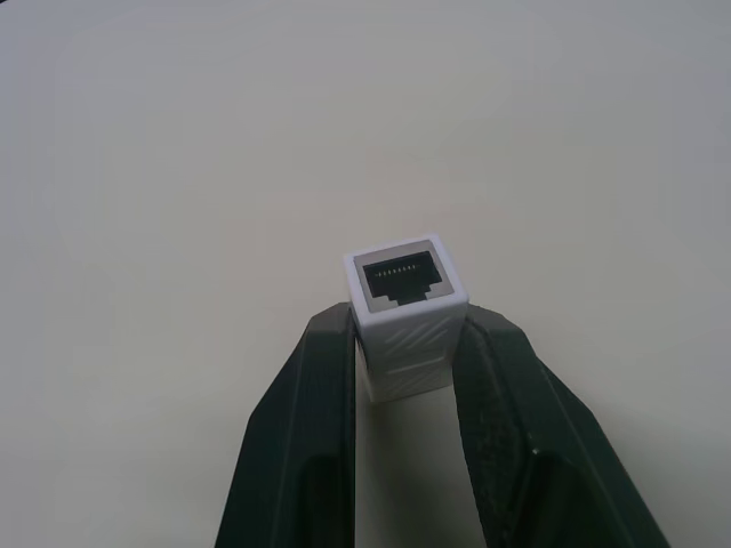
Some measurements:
1. Report the depth value at the white coupler. (in cm) Leave out the unit.
8.4
2. Before I do anything, I need to know how wide the white coupler is. (in cm) Leave out the unit.
2.1
